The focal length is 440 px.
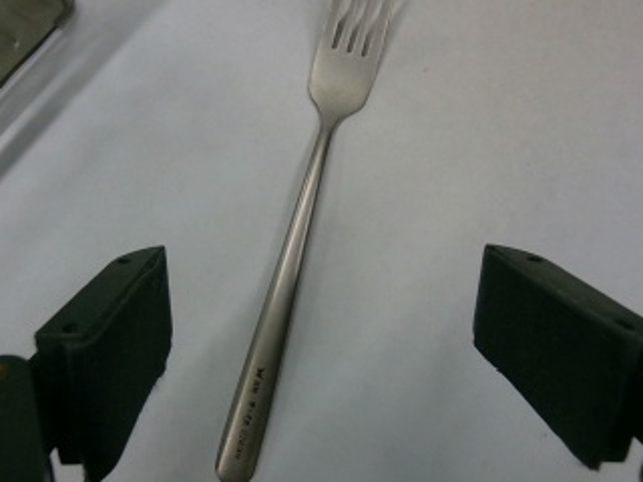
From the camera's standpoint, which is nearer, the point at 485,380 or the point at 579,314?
the point at 579,314

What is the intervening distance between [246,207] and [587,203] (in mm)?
126

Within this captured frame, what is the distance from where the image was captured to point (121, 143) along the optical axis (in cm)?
15.6

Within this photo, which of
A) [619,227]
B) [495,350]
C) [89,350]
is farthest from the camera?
[619,227]

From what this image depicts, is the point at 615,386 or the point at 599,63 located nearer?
the point at 615,386

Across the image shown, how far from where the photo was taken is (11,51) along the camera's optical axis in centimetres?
14.7

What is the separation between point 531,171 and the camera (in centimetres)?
16.8

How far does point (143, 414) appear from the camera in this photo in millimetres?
140

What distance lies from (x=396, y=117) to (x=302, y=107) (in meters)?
0.036

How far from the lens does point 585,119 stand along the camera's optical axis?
0.174 metres

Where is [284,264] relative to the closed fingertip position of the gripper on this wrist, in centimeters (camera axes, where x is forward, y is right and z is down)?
(4.0, -1.4, 0.0)

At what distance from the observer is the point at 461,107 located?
171 millimetres

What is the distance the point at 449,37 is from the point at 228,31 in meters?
0.087

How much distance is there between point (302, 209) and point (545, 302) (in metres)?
0.092

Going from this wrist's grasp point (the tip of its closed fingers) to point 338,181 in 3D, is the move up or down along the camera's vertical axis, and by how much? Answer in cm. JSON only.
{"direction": "up", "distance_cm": 2.9}

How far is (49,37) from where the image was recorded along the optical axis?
158 millimetres

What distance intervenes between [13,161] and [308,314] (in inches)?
4.77

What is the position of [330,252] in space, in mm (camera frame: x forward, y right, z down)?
(156, 3, 4)

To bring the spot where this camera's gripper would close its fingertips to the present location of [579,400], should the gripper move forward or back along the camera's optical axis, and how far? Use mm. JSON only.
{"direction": "back", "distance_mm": 39}

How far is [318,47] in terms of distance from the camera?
17.0cm

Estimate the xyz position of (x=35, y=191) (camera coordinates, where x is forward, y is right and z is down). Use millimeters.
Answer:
(150, -104, -18)

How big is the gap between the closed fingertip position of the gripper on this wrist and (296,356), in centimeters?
4.8

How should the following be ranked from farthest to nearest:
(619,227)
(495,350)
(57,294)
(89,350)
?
1. (619,227)
2. (57,294)
3. (495,350)
4. (89,350)

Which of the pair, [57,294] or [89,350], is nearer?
[89,350]

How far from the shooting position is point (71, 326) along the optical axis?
0.064m

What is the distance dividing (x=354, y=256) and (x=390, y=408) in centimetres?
5.3

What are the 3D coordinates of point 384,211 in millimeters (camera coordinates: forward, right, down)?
(161, 23, -11)
